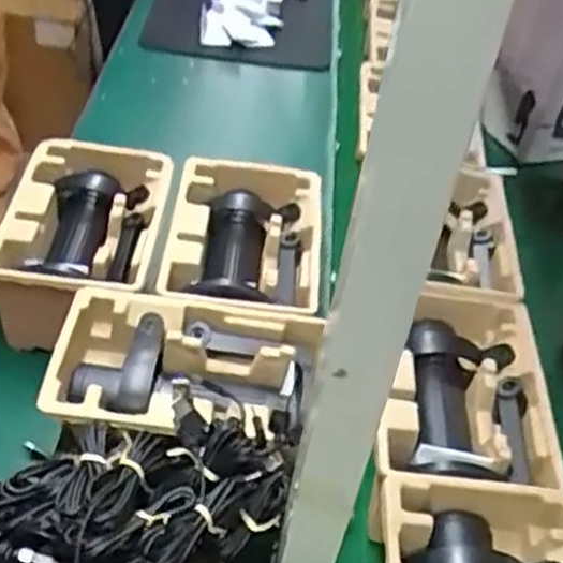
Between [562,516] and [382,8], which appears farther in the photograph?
[382,8]

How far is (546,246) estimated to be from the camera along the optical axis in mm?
1113

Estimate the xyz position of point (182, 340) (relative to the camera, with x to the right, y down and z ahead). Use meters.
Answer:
(-0.084, 0.050, 0.710)

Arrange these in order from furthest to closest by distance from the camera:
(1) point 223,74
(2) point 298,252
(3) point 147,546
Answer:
(1) point 223,74
(2) point 298,252
(3) point 147,546

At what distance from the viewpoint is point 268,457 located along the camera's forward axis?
0.611 meters

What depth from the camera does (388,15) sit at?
130.3cm

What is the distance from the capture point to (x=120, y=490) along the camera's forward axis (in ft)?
1.813

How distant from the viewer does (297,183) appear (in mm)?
903

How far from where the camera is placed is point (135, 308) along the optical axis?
726 mm

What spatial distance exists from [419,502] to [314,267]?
0.914 ft

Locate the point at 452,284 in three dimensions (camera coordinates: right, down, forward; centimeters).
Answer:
(16.2, 0.4, 81.4)

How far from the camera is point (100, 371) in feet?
2.292

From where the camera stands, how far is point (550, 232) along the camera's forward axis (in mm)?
1115

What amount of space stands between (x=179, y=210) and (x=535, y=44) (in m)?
0.538

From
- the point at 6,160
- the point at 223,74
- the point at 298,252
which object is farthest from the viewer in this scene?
the point at 6,160

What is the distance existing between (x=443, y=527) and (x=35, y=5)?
90.07 inches

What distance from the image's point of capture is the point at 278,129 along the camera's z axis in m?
1.329

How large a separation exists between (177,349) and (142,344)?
1.24 inches

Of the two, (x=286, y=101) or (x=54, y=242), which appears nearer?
(x=54, y=242)

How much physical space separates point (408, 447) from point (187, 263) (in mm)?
266

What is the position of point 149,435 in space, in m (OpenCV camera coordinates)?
(-0.096, 0.112, 0.602)

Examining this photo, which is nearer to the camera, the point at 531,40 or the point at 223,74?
the point at 531,40

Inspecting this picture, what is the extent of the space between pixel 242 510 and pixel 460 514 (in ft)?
0.561
